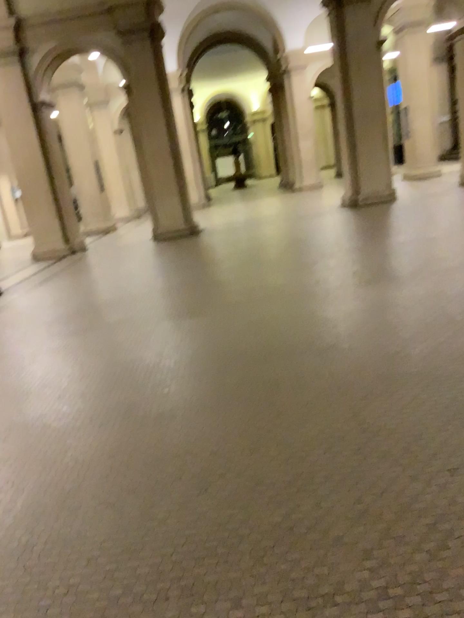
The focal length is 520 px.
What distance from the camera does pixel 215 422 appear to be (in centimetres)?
276

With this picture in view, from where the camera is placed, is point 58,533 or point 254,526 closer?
point 254,526

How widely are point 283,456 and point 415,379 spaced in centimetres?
100

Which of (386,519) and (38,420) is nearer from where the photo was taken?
(386,519)

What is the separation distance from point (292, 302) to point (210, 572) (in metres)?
3.28

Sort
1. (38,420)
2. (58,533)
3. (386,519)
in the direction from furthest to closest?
(38,420)
(58,533)
(386,519)

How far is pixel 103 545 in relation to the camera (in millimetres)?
1942

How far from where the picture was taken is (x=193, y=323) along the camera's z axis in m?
4.67

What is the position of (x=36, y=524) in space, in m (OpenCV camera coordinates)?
(-0.82, 0.93, 2.16)

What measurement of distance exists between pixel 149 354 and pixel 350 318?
1613mm

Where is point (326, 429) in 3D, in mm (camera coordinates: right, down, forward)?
(461, 617, 2488)

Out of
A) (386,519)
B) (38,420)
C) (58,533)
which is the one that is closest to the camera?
(386,519)

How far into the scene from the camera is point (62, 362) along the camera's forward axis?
424 centimetres

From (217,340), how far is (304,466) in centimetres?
197

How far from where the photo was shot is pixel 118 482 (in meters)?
2.35

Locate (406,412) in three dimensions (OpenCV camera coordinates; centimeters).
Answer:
(86, 54, 252)

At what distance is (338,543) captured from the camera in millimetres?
1757

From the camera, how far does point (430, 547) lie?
1.67 m

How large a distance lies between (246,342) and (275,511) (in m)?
2.03

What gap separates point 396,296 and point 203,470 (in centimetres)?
274

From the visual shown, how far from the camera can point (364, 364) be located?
3.18 meters

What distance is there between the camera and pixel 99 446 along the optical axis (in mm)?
2721
